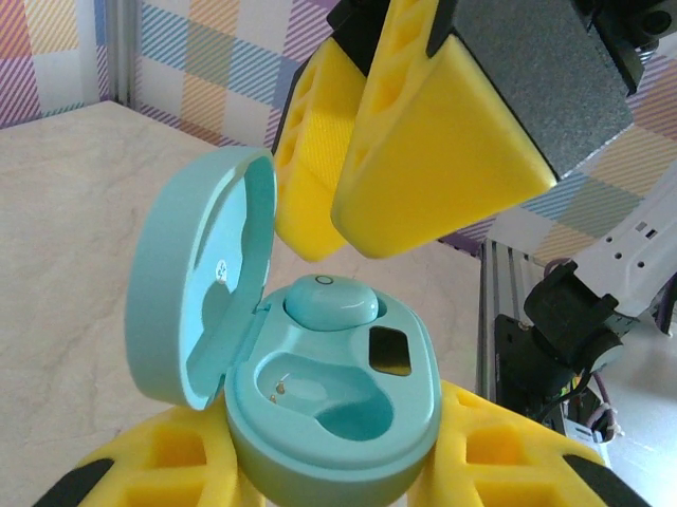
Vertical direction of the lid from the charging case at pixel <332, 411> in the frame: up
If the lid were picked up and set down at the earbud, it would have traveled across the image to the right.
Moving the charging case at pixel <332, 411> over to the lid requires a horizontal shift in the frame to the left.
Vertical direction of the earbud from the charging case at pixel <332, 411> in the frame: up
Judged by distance to the camera, the lid versus the earbud is closer.
